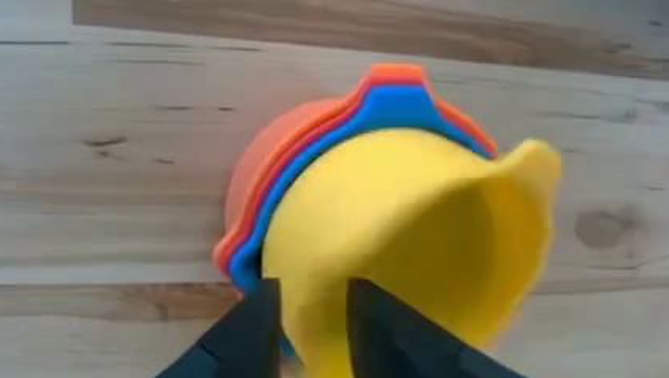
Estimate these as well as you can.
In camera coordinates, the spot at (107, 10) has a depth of 16cm.
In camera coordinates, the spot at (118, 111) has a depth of 17cm.
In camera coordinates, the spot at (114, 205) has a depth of 17cm.
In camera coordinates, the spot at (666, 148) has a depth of 24cm.
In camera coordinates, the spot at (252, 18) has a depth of 17cm.
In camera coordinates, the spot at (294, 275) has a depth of 12cm.
